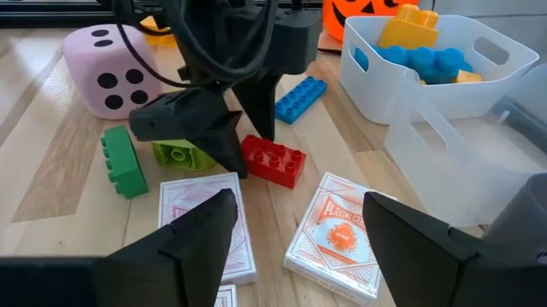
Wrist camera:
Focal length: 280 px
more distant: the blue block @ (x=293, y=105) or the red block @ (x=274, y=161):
the blue block
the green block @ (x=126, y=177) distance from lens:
9.0 inches
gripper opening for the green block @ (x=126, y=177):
1.0 inches
